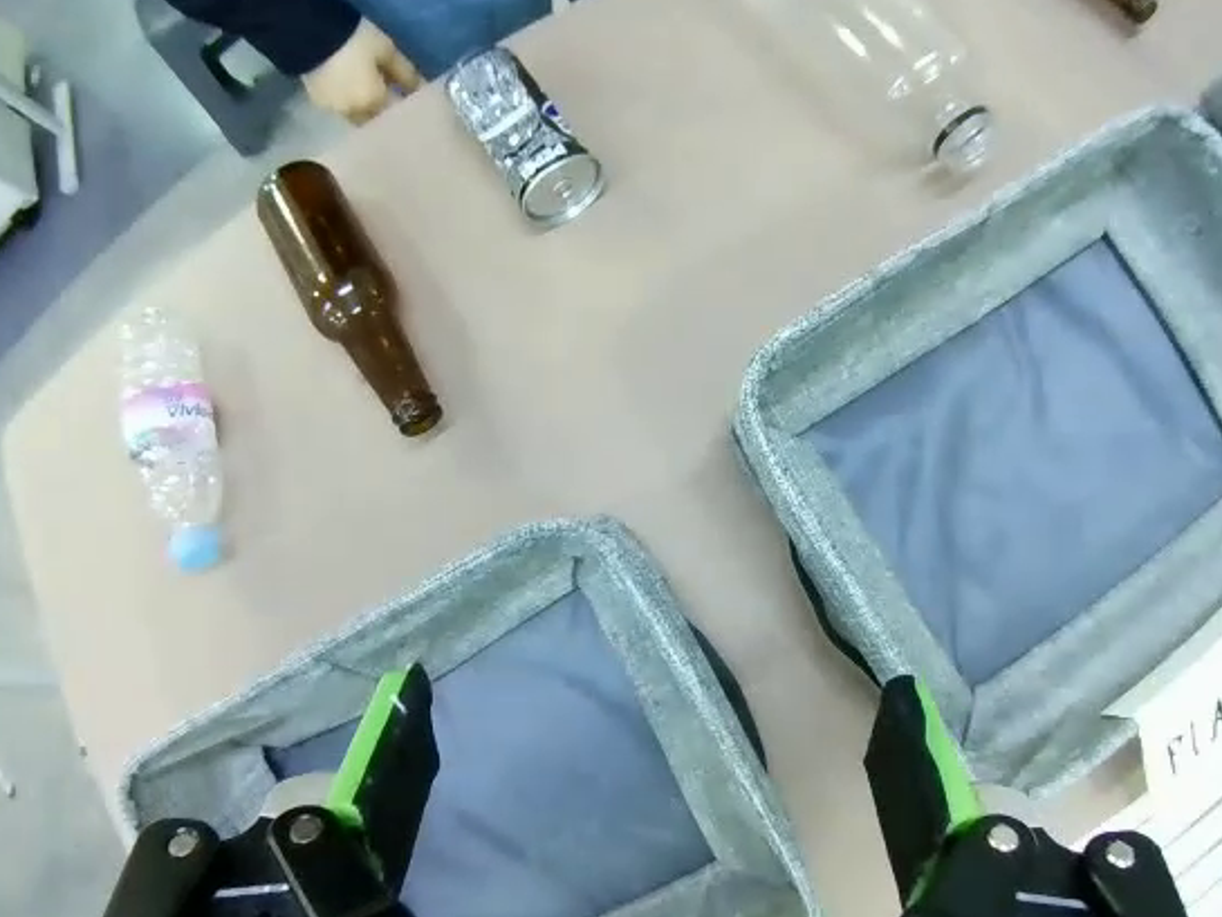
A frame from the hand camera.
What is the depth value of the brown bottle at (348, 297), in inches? 16.8
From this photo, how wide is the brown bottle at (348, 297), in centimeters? 5.1
